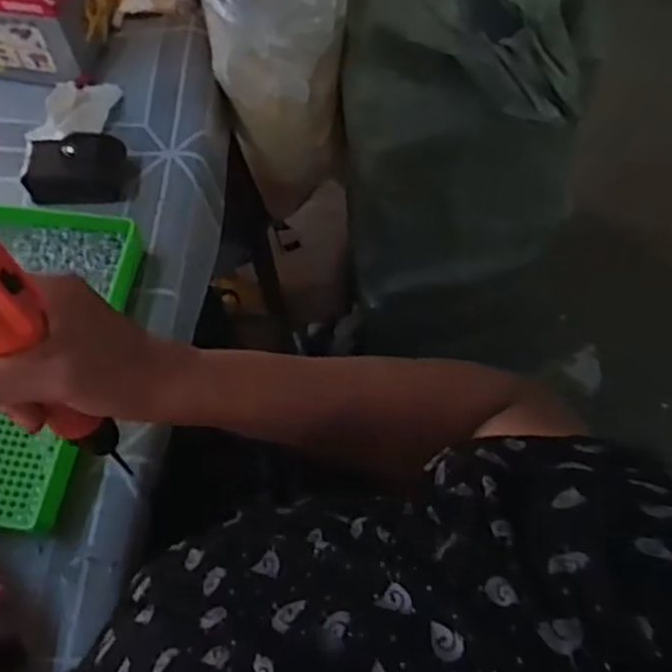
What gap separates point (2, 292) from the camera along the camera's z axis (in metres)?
0.32

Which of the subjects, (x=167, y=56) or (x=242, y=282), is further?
(x=242, y=282)

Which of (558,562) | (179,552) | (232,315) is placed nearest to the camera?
(558,562)

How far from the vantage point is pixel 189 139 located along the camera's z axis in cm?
65.9

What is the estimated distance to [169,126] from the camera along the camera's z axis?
663mm

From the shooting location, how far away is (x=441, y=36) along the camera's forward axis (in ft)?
2.15

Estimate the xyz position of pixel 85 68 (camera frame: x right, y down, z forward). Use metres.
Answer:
(-0.222, -0.237, 0.682)

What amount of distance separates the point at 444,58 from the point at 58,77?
13.19 inches

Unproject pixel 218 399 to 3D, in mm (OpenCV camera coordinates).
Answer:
(-62, 34, 397)

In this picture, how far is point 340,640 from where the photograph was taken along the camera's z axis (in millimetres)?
243

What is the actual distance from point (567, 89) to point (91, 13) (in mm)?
417

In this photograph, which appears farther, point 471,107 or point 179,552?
point 471,107

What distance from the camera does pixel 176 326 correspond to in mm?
592

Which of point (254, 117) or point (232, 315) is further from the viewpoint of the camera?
point (232, 315)

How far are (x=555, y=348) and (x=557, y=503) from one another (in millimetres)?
1028

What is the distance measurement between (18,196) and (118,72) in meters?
0.14

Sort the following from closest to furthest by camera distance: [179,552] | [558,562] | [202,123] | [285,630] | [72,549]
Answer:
[558,562]
[285,630]
[179,552]
[72,549]
[202,123]

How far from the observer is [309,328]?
4.104 feet

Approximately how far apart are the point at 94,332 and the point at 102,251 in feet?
0.79

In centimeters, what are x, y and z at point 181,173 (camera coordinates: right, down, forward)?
(-13.1, -13.7, 64.4)

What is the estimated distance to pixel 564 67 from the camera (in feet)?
2.12

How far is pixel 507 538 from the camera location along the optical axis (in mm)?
239

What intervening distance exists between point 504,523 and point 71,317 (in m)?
0.23
